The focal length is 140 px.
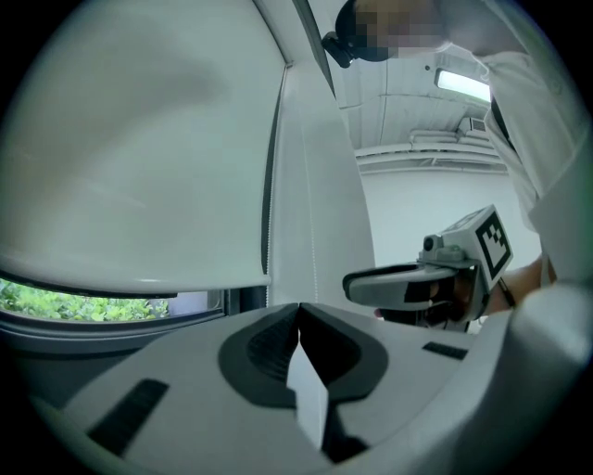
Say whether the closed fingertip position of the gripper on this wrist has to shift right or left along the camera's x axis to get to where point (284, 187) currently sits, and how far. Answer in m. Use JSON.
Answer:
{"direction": "left", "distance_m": 0.040}

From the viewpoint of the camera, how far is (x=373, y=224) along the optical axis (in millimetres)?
1749

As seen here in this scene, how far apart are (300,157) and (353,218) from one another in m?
0.24

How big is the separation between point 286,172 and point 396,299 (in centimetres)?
38.2

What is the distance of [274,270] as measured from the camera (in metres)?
0.32

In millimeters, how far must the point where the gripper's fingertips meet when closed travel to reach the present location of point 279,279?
208

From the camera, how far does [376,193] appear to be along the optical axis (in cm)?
182.3

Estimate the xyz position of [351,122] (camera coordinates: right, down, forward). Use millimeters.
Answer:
(707, -1454, 1437)

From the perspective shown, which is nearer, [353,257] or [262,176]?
[353,257]

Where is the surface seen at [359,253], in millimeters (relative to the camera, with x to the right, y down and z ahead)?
(123, 35, 260)

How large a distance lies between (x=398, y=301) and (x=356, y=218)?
0.21 meters

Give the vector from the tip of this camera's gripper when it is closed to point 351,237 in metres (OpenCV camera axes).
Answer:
(0.104, -0.049, 0.163)

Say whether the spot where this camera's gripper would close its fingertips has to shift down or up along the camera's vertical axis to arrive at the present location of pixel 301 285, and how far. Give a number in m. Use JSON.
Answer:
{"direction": "down", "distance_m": 0.052}

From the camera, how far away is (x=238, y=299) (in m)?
0.26

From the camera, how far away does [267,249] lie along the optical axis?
1.075 feet

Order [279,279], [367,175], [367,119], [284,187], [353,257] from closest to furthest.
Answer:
[353,257] < [279,279] < [284,187] < [367,119] < [367,175]

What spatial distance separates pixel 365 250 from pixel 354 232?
42mm

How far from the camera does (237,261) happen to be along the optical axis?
0.26 meters

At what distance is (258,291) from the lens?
279mm

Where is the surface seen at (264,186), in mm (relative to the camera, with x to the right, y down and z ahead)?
(-84, -131, 350)

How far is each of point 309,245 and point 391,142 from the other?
2.38 metres

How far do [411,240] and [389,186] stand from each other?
837 millimetres

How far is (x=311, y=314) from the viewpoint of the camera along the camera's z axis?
3.49 inches

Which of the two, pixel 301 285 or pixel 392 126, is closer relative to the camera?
pixel 301 285

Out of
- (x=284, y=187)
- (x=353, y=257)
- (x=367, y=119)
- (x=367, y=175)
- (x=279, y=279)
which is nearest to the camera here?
(x=353, y=257)

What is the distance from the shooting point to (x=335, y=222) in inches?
11.54
